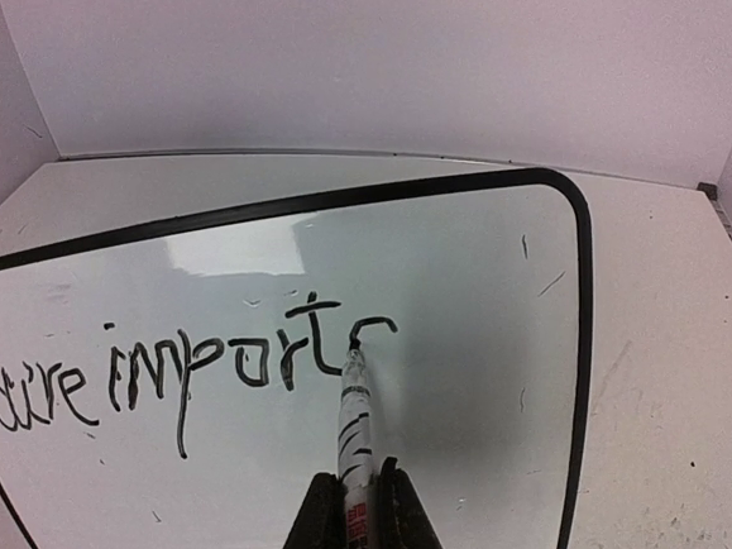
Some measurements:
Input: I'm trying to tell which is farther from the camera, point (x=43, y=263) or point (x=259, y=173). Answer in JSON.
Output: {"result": "point (x=259, y=173)"}
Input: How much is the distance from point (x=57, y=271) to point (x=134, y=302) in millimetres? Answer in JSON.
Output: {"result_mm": 37}
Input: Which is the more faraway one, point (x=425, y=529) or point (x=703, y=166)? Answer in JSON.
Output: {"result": "point (x=703, y=166)"}
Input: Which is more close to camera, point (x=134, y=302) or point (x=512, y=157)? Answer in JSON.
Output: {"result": "point (x=134, y=302)"}
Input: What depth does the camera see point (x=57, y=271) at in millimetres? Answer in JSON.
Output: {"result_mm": 139}
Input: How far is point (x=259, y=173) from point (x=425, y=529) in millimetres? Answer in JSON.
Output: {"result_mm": 529}
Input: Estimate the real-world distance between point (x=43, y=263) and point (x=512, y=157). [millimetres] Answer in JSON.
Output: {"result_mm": 545}
